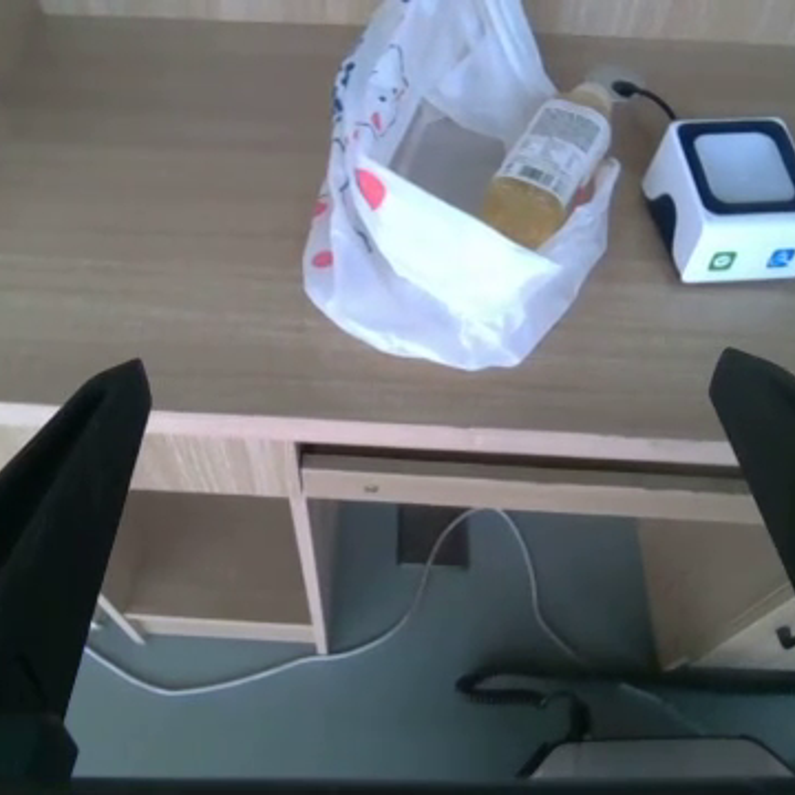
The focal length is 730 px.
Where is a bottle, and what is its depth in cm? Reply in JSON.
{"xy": [564, 144], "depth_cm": 54.7}
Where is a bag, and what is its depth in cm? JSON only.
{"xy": [451, 297], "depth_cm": 45.8}
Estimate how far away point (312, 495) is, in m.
0.609
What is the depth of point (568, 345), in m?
0.522
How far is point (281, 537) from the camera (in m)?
1.084
